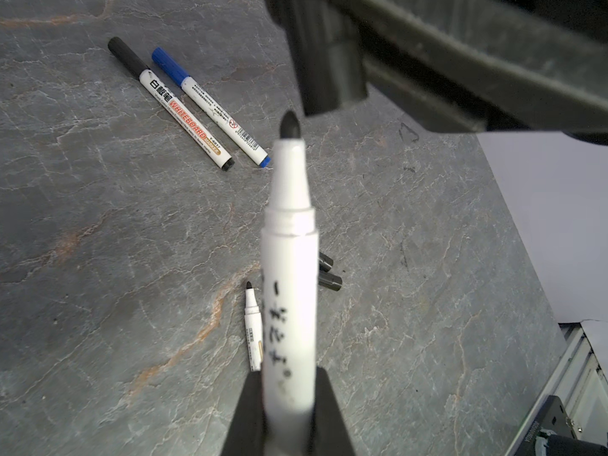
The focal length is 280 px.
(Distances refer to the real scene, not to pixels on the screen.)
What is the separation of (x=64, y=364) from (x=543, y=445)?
21.28 inches

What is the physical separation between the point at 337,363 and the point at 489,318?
28.6cm

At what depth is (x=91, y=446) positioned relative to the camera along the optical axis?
0.536 feet

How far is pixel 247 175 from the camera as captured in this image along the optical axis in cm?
27.7

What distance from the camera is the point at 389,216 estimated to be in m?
0.380

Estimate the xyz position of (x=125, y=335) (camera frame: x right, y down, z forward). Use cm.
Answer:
(-12.3, 6.9, 18.7)

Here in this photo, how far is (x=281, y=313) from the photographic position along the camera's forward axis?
2.60 inches

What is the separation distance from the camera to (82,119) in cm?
20.7

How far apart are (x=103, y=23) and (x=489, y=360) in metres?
0.571

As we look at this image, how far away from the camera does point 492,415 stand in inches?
15.02

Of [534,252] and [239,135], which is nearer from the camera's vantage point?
[239,135]

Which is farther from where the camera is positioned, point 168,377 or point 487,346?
point 487,346

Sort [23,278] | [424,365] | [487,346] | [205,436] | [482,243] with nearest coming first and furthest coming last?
[23,278]
[205,436]
[424,365]
[487,346]
[482,243]

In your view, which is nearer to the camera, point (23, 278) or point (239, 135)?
point (23, 278)

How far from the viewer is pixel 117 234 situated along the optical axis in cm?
20.0

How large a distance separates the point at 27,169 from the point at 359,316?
30.4 centimetres

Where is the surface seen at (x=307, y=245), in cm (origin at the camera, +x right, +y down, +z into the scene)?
(0.0, 0.4, 6.5)

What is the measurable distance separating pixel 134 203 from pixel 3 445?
14.9cm

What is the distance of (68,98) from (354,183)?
0.291 meters

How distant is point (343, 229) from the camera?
0.328 m

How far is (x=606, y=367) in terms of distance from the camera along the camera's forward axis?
0.608 metres

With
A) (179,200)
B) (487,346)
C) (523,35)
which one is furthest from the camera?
(487,346)

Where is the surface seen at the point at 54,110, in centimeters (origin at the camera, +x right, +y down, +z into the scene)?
(-18.8, -8.3, 19.8)
